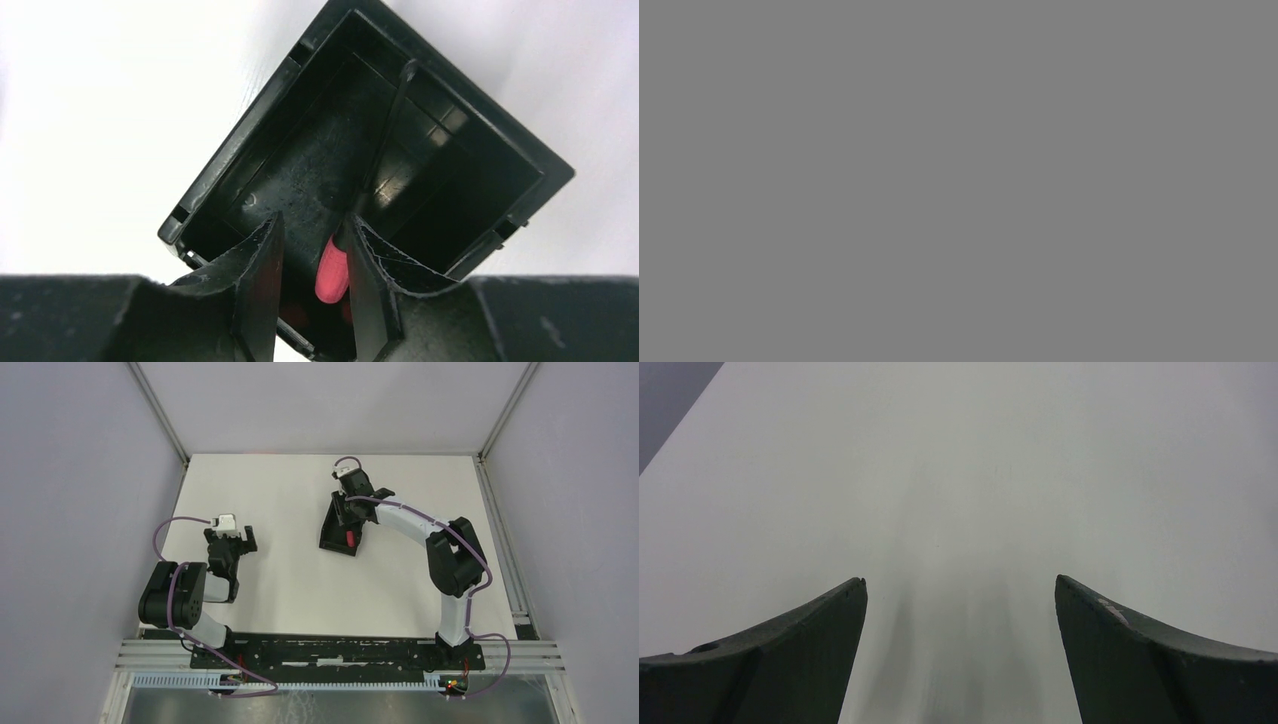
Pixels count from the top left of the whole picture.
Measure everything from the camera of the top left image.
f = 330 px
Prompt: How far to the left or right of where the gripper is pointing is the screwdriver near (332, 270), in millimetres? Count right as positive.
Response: 11

